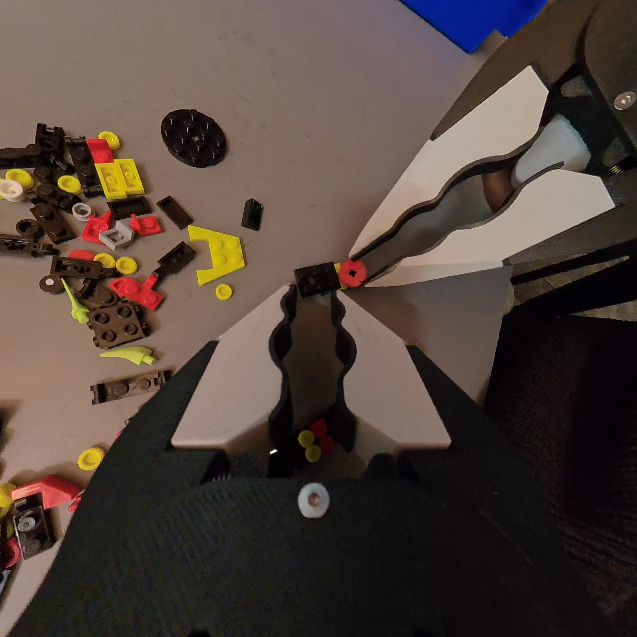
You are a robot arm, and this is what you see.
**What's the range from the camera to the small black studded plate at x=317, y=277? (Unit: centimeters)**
About 15.0 centimeters.

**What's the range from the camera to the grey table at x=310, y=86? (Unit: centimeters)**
About 18.5 centimeters.

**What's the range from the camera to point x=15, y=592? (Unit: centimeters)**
About 9.4 centimeters.

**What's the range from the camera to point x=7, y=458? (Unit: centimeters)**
About 9.9 centimeters.

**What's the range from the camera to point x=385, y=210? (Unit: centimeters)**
About 13.2 centimeters.

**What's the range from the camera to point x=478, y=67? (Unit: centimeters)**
About 27.1 centimeters.

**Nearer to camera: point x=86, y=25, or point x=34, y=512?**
Point x=34, y=512.

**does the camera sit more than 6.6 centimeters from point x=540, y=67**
Yes.

